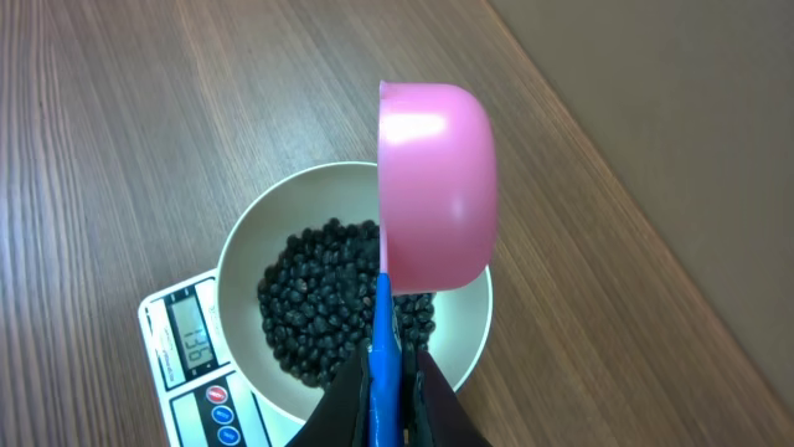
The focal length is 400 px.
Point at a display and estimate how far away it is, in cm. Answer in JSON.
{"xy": [186, 309], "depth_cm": 30.2}
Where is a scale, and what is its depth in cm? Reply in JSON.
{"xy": [216, 414], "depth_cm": 27.7}
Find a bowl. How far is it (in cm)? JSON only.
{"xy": [329, 191], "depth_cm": 29.1}
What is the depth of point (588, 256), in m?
0.394
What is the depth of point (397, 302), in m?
0.295
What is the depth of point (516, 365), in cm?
34.0
